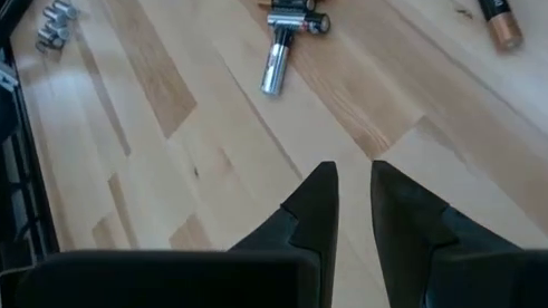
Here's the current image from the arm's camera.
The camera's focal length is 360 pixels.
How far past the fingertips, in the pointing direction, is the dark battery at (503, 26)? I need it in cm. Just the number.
10.1

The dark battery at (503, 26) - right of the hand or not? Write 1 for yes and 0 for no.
1

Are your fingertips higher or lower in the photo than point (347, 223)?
higher

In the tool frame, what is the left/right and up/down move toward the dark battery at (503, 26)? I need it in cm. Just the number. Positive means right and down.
(8.9, -3.4)

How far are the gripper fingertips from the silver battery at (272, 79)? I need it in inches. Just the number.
6.6

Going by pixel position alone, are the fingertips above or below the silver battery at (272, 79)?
below

